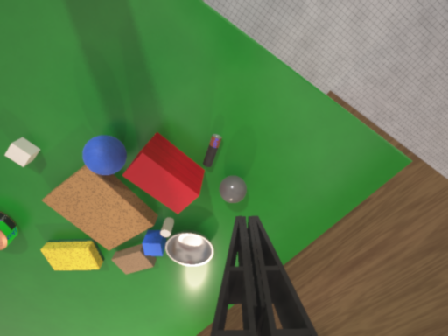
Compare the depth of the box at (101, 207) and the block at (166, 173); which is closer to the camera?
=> the block
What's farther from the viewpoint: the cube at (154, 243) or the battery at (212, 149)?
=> the cube
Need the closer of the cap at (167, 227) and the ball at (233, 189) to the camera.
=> the ball
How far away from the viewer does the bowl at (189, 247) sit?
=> 47.9 cm
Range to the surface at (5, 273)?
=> 55.5 cm
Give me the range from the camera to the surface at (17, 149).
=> 36.0 cm
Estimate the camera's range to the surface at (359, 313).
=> 47.5 cm
